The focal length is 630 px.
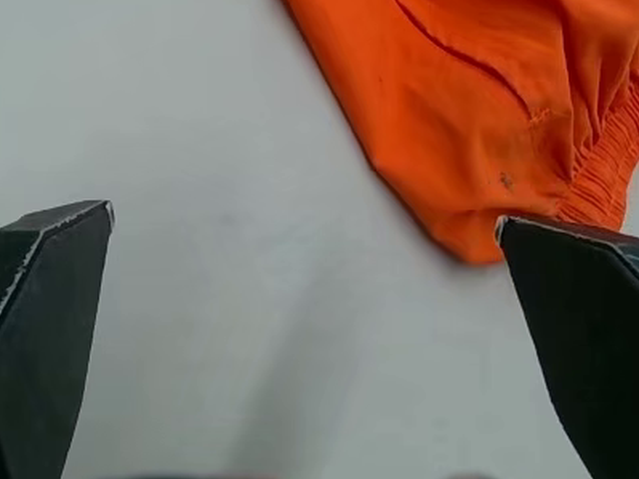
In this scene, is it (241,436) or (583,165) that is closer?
(241,436)

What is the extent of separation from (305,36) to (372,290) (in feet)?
0.257

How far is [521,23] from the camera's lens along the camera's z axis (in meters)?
0.207

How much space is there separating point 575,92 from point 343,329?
0.119m

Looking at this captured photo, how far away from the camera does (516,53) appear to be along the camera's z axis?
0.667 feet

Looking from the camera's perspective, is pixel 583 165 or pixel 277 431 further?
pixel 583 165

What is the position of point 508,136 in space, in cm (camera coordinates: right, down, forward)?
(5.8, -3.2, 19.9)

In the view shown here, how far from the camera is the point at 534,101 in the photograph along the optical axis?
0.201 metres

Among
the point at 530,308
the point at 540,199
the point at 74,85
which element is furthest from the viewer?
the point at 540,199

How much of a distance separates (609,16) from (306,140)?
0.385ft

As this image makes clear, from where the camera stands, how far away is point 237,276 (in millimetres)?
155

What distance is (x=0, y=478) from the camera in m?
0.061

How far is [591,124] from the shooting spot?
229 millimetres

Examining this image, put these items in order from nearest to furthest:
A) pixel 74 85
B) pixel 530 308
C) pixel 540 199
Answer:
pixel 530 308
pixel 74 85
pixel 540 199

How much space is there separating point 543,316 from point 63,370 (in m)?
0.066

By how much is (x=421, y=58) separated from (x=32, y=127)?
0.391ft

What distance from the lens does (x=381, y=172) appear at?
0.620 ft

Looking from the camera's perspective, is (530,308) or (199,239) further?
(199,239)

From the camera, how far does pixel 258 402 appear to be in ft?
0.496

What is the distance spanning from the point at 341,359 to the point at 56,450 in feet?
0.336

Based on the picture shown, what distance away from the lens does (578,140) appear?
22.4 cm

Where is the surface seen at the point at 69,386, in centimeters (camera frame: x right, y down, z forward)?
(-3.1, 1.8, 7.9)

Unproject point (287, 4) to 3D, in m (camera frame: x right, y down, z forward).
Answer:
(-0.010, -0.072, 0.187)
